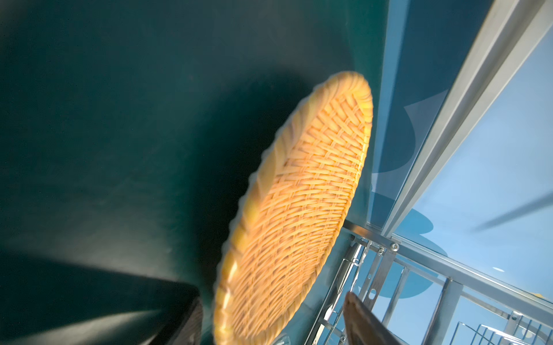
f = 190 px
Gripper needs to face the woven orange plate at x=299, y=209. What's the shift across and up/down? Use mm. Roughly is fine.
Right 17 mm; up 16 mm
depth from camera for the woven orange plate at x=299, y=209
Use mm. Roughly is fine.
129 mm
